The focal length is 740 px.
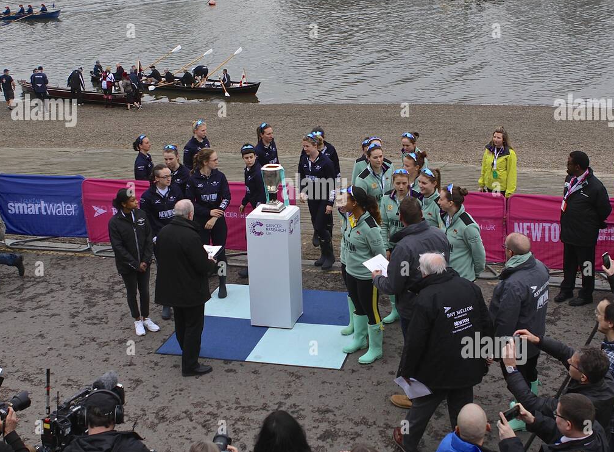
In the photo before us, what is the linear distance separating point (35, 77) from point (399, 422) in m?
30.5

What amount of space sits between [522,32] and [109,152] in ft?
108

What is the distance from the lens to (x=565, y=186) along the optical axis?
9.07 m

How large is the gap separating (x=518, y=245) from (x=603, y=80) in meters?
30.8

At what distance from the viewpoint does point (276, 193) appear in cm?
907

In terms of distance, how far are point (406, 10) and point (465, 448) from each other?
51.8 metres

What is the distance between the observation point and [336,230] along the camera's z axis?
495 inches

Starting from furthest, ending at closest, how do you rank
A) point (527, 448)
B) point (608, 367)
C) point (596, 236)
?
point (596, 236)
point (527, 448)
point (608, 367)

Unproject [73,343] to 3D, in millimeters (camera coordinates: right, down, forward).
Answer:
(-2803, 1404, 8880)

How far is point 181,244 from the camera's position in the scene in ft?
24.6

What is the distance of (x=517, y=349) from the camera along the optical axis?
6634 mm

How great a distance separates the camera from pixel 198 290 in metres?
7.60

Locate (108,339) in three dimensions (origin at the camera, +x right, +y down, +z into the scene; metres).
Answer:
(-2.40, 1.37, 8.95)

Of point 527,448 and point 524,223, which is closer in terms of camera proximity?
point 527,448

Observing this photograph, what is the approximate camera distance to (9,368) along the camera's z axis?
8.35 meters

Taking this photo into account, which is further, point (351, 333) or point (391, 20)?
point (391, 20)

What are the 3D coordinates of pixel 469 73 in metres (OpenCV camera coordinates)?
(8.07, -7.54, 36.28)

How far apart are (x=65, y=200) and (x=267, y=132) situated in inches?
138

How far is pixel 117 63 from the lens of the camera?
139 feet

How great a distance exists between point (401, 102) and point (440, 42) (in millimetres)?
13258

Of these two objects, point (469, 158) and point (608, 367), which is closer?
point (608, 367)

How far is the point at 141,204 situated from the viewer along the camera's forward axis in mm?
9582

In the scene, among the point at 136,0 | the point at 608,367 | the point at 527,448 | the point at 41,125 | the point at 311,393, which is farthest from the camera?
the point at 136,0
